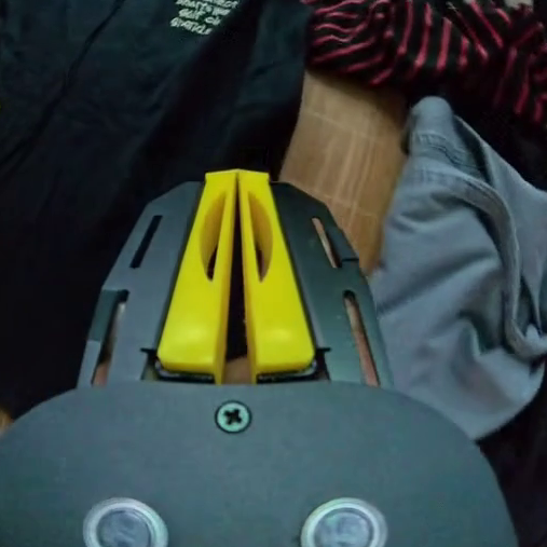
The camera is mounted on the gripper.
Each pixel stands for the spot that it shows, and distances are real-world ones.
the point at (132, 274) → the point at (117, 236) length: 0.108 m
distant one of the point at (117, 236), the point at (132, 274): the point at (117, 236)
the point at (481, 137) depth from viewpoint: 0.168 m
